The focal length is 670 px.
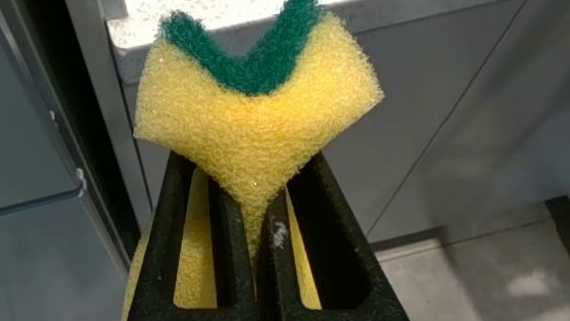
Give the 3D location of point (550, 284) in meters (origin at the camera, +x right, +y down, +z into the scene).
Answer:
(0.416, 0.197, 1.144)

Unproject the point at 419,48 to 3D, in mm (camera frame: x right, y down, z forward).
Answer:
(98, -84, 516)

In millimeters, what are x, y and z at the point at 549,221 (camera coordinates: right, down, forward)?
(435, 101, 1195)

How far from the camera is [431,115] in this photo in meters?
0.648

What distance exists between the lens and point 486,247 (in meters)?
1.158

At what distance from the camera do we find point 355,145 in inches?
26.45

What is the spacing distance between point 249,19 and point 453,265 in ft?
2.709

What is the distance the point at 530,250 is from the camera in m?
1.166

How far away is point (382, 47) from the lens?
496 mm

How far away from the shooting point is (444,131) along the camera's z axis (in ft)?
2.292

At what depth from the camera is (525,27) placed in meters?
0.536

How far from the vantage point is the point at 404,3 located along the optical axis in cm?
44.5

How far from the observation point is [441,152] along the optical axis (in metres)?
0.752
